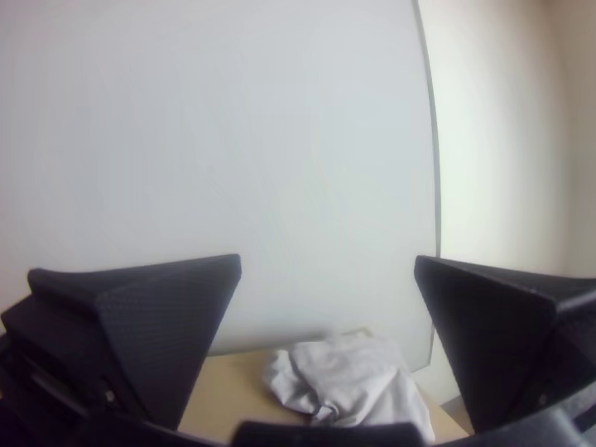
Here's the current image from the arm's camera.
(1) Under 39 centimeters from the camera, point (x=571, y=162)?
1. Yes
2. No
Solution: 2. No
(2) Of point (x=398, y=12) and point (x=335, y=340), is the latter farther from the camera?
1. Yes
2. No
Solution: 2. No
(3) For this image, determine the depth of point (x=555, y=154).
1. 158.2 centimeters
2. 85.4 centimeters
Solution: 2. 85.4 centimeters
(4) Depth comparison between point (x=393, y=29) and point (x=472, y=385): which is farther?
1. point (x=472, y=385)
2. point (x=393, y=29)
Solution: 2. point (x=393, y=29)
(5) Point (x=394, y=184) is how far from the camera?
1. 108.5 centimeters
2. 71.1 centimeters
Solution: 2. 71.1 centimeters
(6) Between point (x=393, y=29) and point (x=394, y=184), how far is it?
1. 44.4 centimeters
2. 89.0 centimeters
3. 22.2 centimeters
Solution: 1. 44.4 centimeters
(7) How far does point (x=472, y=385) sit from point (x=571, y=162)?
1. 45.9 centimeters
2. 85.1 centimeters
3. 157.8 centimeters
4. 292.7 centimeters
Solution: 3. 157.8 centimeters
